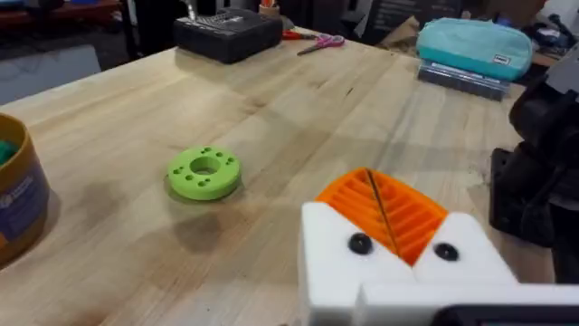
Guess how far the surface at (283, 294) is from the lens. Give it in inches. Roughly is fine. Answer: About 12 in.
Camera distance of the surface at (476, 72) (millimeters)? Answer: The surface at (476, 72) sits about 751 mm away.
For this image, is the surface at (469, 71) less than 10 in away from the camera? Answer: no
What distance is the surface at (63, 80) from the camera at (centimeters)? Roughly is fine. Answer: It's roughly 138 cm from the lens.
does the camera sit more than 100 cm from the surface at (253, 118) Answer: no
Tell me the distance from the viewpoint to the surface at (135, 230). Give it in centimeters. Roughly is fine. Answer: About 35 cm.
